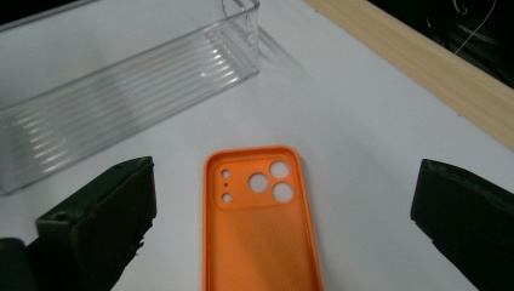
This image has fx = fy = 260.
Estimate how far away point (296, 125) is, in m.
0.240
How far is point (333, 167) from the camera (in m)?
0.216
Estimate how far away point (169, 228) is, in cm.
19.9
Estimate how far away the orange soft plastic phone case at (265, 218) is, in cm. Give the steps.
Real span ≈ 7.8 cm
Edge pixels: (204, 218), (309, 218)
Span in pixels = 309 − 204 = 105 px
Depth = focal length × real span / span in pixels = 260 × 7.8 / 105 = 19.3 cm
